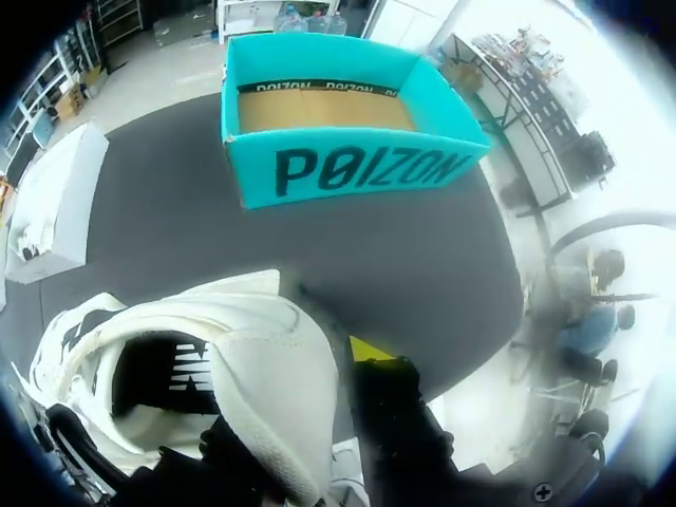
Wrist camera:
Say which is more distant from the camera: pixel x=196, y=138 or pixel x=250, y=169. -> Pixel x=196, y=138
Say which is more distant from the camera: pixel x=181, y=280 or pixel x=405, y=276. -> Pixel x=405, y=276
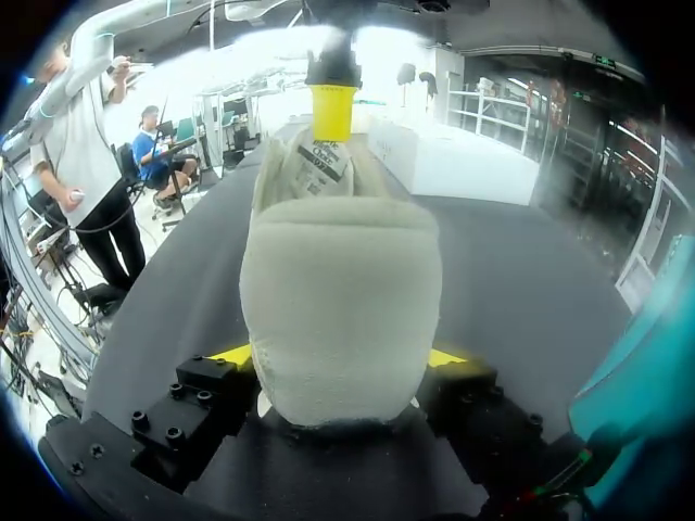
Say which is more distant from the camera: pixel x=234, y=354 or pixel x=176, y=114. -> Pixel x=176, y=114
Say which is more distant from the camera: pixel x=382, y=170 or pixel x=361, y=355. -> Pixel x=382, y=170
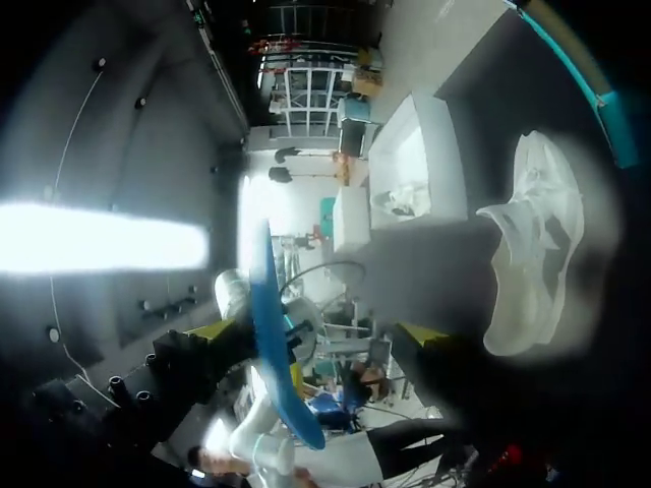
Say which is more distant from the camera: pixel x=448, y=123 or pixel x=183, y=135. -> Pixel x=183, y=135
Say which is more distant from the camera: pixel x=316, y=210 or pixel x=361, y=284. -> Pixel x=316, y=210
